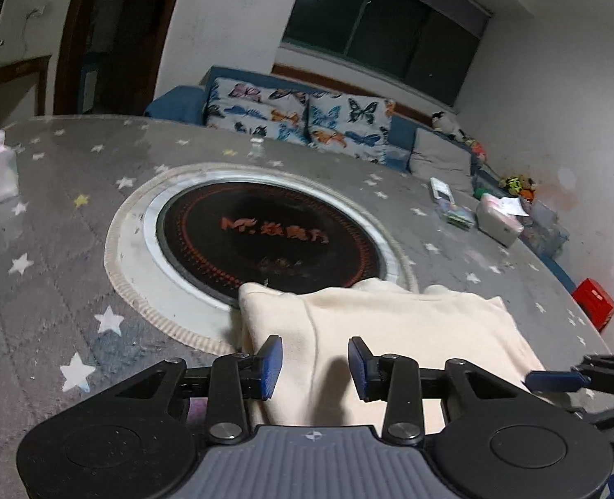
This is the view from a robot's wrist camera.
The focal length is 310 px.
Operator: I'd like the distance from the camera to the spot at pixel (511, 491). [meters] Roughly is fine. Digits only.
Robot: 0.03
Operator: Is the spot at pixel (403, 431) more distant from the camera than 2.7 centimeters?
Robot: Yep.
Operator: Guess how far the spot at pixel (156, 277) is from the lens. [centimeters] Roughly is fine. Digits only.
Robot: 20
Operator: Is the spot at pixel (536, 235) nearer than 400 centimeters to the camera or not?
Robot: Yep.
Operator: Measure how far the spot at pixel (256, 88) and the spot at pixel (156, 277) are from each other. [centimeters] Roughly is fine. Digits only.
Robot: 181
